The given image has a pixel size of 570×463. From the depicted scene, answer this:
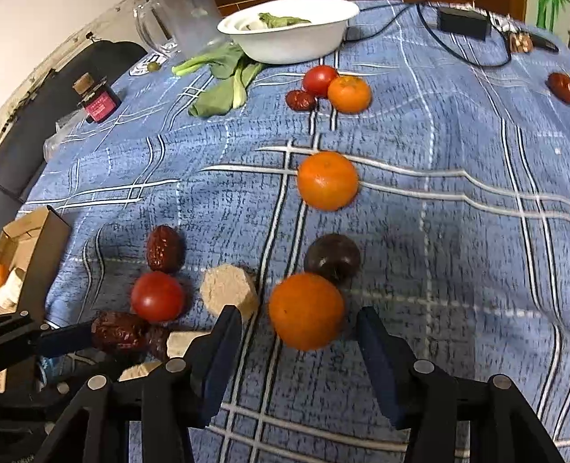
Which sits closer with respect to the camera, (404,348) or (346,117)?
(404,348)

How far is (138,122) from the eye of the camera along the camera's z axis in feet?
0.98

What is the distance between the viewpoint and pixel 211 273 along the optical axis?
0.457 ft

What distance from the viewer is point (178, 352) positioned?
0.11 m

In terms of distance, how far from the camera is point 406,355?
0.253 ft

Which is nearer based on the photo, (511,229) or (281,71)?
(511,229)

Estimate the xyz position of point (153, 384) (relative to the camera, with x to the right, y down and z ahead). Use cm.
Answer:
(-3.8, 4.3, 6.4)

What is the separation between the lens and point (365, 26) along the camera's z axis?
28.0cm

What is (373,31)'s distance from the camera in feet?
0.88

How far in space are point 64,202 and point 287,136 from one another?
295mm

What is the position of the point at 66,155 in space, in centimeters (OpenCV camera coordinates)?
(-37.4, -13.2, 35.2)

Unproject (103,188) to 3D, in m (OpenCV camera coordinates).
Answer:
(-0.193, -0.047, 0.247)

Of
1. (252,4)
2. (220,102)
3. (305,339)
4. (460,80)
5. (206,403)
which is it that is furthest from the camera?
(252,4)

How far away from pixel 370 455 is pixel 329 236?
105 millimetres

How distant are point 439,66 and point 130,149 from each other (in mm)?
317

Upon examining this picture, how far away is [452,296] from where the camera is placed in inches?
4.41

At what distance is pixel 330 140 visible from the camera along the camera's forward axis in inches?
6.32

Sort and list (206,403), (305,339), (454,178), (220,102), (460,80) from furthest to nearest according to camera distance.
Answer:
(220,102)
(460,80)
(454,178)
(305,339)
(206,403)

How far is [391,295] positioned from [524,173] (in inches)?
5.00

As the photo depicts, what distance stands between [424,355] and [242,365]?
0.286 ft

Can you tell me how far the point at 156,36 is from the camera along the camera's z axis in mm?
1129

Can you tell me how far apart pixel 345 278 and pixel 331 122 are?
12.0 centimetres

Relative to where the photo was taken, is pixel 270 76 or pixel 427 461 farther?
pixel 270 76
